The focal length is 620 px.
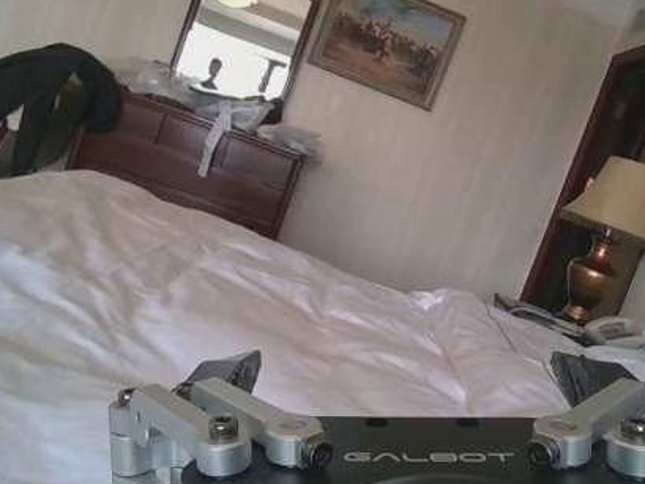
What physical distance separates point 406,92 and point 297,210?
1.000m

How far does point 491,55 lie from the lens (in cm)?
374.1

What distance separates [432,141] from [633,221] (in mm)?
1642

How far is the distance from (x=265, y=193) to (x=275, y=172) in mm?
122

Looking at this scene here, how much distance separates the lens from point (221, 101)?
132.42 inches

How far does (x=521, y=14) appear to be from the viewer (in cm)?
370.4

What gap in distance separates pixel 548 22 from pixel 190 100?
87.81 inches

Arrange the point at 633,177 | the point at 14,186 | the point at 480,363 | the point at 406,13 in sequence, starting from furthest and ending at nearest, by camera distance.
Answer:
the point at 406,13 > the point at 633,177 > the point at 14,186 > the point at 480,363

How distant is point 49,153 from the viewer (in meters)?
3.224

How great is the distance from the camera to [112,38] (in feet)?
12.301

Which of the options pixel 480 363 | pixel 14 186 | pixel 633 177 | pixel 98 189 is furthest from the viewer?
pixel 633 177

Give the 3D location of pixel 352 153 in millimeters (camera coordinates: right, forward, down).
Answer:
(191, 3837, -553)

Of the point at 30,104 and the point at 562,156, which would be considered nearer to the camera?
the point at 30,104

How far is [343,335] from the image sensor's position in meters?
1.157

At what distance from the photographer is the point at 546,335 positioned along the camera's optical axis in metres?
1.667

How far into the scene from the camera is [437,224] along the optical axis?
3893mm

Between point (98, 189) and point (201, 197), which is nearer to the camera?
point (98, 189)

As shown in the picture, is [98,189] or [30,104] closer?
[98,189]

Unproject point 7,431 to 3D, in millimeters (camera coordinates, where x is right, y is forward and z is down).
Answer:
(-266, 550, 160)

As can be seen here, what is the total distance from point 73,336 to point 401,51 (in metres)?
3.326

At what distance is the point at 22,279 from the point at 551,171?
3538mm

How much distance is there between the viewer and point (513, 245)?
12.797 ft

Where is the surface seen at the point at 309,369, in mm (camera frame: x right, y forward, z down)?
(-17, 909, 185)
